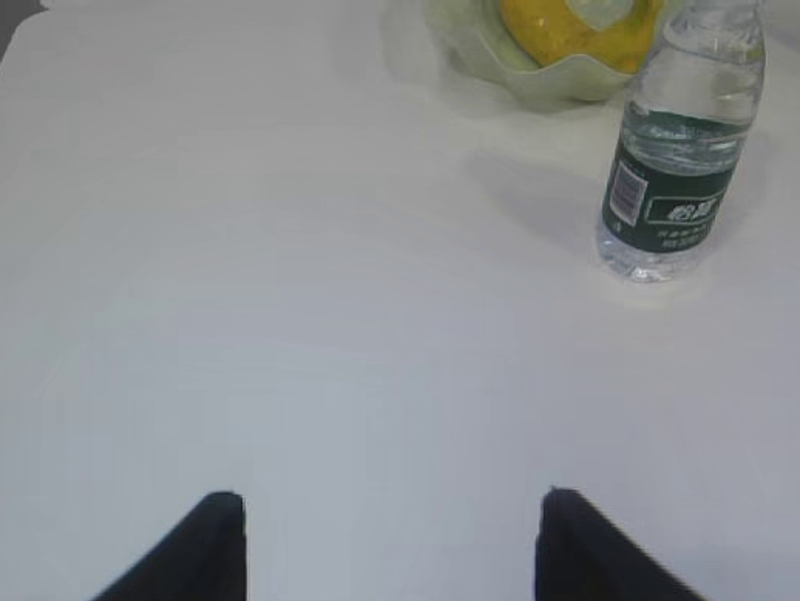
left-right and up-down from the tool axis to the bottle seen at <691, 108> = 0.137 m right / 0.049 m up
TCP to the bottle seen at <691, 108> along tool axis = 0.260 m
